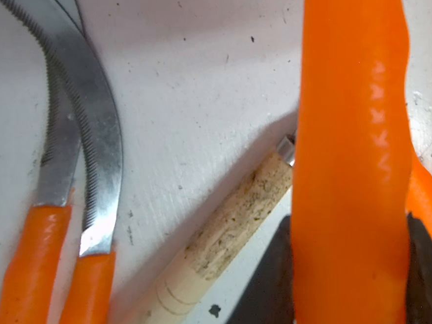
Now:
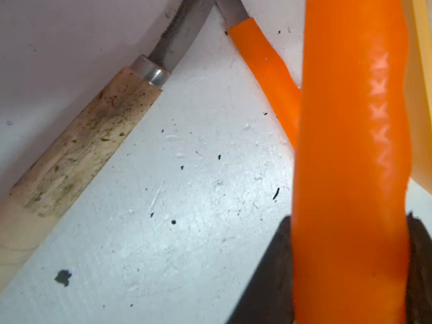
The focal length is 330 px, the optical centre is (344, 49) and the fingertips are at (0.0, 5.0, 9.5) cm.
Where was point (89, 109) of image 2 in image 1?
[244, 189]
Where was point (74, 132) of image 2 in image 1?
[233, 210]
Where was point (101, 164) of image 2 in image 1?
[250, 237]
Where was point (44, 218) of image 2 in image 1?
[209, 281]
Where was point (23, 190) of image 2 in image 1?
[195, 256]
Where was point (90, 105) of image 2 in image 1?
[245, 185]
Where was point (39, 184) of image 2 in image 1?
[207, 254]
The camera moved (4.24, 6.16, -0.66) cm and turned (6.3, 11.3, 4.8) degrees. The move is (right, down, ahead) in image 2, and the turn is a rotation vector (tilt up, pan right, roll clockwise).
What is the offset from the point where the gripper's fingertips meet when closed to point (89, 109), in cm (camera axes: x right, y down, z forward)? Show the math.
Match in image 1: (244, 189)
Lens distortion: small
With the camera's turn undone = (244, 189) rotated by (-6.3, -11.3, -4.8) degrees = (175, 261)
Shift in y = 261 − 109 = 152 px
Pixels from centre = 261 − 49 = 212 px
Depth = (focal length × move down − pixels from centre × move ahead) / shift = (330 × 6.16 − 212 × (-0.66)) / 152 = (2032.8 − (-139.92)) / 152 = 2172.72 / 152 = 14.3 cm
Right of the camera = (x − centre x) × depth / focal length = (89 − 344) × 14.3 / 330 = -11.1 cm
Down from the camera = (y − centre y) × depth / focal length = (109 − 49) × 14.3 / 330 = 2.6 cm
Offset = (right, down, depth) − fingertips = (-11.1, 2.6, 14.3) − (0.0, 5.0, 9.5) = (-11.1, -2.4, 4.8) cm
Would the fingertips close on that exact spot? no
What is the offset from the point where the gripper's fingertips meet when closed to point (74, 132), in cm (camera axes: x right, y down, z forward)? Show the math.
Match in image 1: (233, 210)
Lens distortion: small
With the camera's turn undone = (233, 210) rotated by (-6.3, -11.3, -4.8) degrees = (162, 289)
Shift in y = 289 − 132 = 157 px
Pixels from centre = 289 − 49 = 240 px
Depth = (focal length × move down − pixels from centre × move ahead) / shift = (330 × 6.16 − 240 × (-0.66)) / 157 = (2032.8 − (-158.4)) / 157 = 2191.2 / 157 = 14.0 cm
Right of the camera ≈ -11.5 cm
Down from the camera ≈ 3.3 cm
Offset = (right, down, depth) − fingertips = (-11.5, 3.3, 14.0) − (0.0, 5.0, 9.5) = (-11.5, -1.7, 4.5) cm
Would the fingertips close on that exact spot? no
